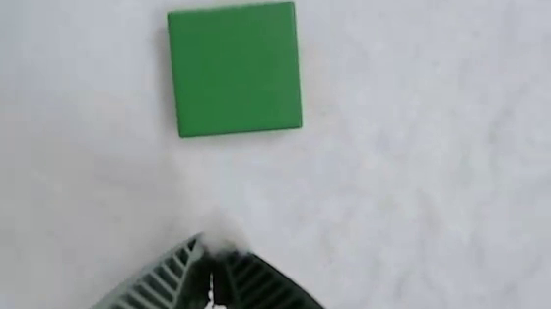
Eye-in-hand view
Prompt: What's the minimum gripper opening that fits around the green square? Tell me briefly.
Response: The green square: about 0.035 m.

